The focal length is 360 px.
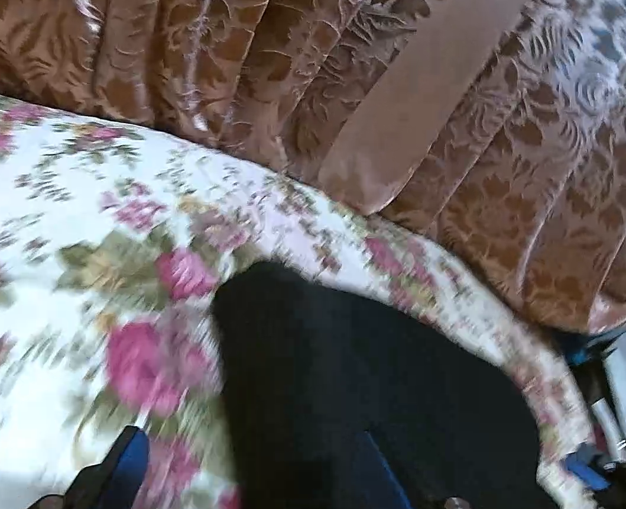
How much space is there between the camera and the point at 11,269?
0.579ft

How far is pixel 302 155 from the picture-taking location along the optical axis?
54.5cm

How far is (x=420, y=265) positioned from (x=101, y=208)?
470mm

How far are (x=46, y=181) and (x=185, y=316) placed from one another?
178 mm

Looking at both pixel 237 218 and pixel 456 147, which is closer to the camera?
pixel 237 218

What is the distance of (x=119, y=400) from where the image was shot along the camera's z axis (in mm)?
168

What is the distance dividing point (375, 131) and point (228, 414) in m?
0.418

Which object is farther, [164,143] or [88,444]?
[164,143]

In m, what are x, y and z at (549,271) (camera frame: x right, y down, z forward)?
(0.498, 0.005, 0.649)

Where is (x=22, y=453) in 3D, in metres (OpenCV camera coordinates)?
(-0.139, 0.090, 0.113)

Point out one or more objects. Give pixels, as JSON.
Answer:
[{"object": "plain pink band", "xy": [428, 70]}]

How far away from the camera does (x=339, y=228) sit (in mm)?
480

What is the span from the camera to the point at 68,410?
0.145 m

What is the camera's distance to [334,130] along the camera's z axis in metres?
0.508

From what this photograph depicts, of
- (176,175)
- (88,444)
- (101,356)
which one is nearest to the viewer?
(88,444)

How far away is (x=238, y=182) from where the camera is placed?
0.411 meters

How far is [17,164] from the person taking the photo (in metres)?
0.243

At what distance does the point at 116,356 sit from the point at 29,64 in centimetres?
39.5
